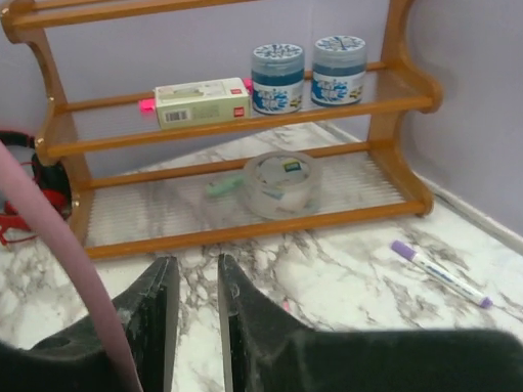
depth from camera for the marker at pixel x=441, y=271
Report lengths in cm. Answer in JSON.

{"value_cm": 46.4}

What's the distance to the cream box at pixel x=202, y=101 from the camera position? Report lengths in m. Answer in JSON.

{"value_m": 0.476}

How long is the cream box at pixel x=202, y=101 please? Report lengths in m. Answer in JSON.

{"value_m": 0.114}

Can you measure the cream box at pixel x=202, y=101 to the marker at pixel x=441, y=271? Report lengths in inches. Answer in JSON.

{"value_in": 13.5}

